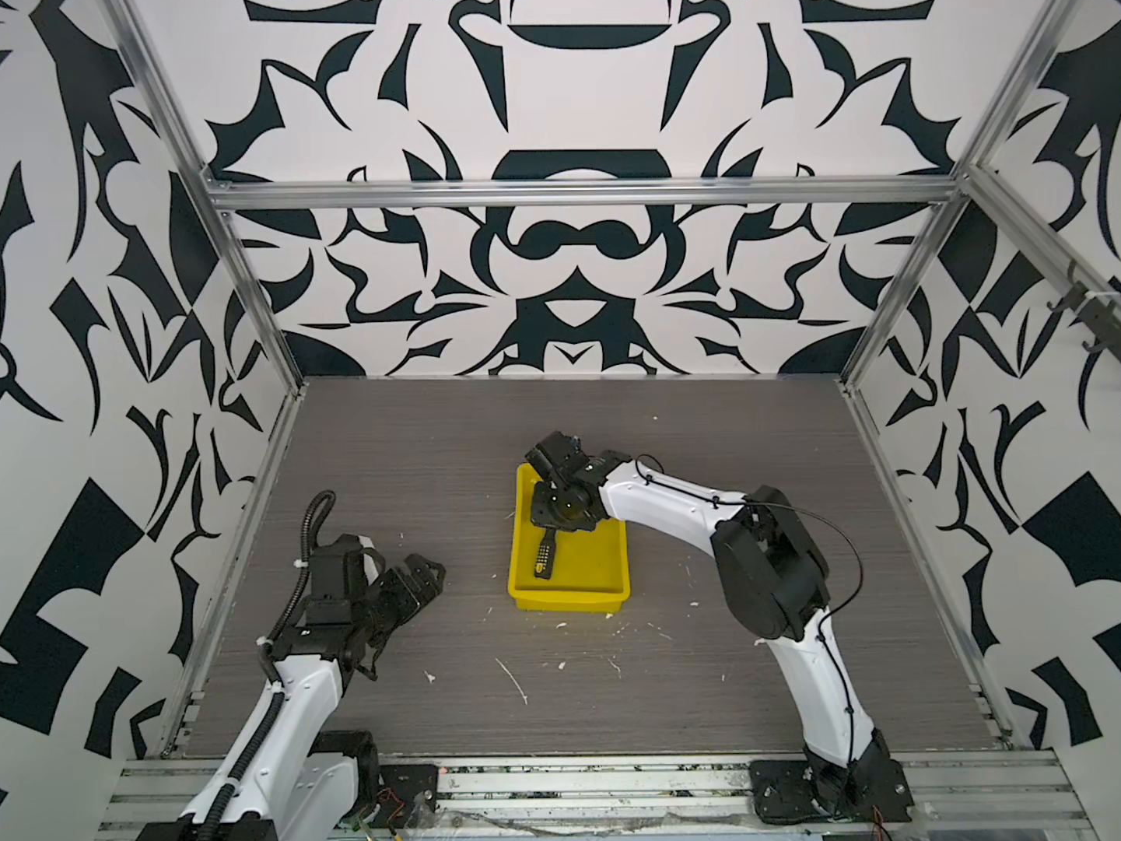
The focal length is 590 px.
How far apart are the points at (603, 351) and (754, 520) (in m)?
0.685
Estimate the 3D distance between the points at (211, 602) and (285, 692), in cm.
54.5
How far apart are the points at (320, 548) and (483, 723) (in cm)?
34.1
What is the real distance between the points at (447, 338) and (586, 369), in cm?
30.0
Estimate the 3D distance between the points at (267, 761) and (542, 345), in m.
0.900
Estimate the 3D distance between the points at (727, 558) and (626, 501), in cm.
15.9
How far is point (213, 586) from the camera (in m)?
0.997
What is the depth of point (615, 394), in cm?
126.0
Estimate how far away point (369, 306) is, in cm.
114.4
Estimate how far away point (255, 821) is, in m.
0.421
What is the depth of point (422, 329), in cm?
118.7
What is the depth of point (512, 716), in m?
0.819
